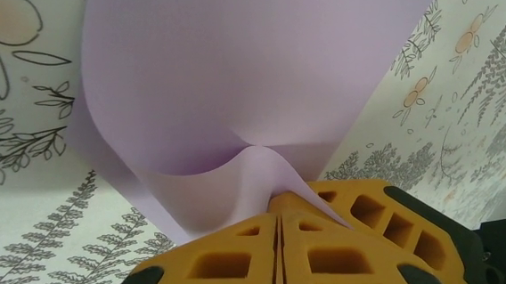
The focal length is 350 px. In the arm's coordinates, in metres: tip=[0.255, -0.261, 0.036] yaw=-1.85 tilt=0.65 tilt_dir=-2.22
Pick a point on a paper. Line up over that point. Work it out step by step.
Paper: pixel (247, 25)
Spot straight below the gripper: (233, 171)
Offset right in the picture ≈ 0.010 m
Offset up in the picture ≈ 0.045 m
Picture right, in the arm's axes = (cos(yaw), sin(yaw)) = (cos(-1.85), sin(-1.85)) = (-0.276, -0.961)
Picture up, in the arm's axes = (-sin(yaw), cos(yaw)) = (0.961, -0.276)
Move = offset right × picture right + offset up × picture up = 0.010 × (-0.276, -0.961) + 0.045 × (0.961, -0.276) = (0.040, -0.022) m
Target = tip + move = (0.255, -0.261) + (0.040, -0.022) = (0.295, -0.283) m
Distance to move = √(0.040² + (-0.022)²) = 0.046 m
Lined up before the move (within 0.02 m)? 0.046 ≥ 0.02, so no
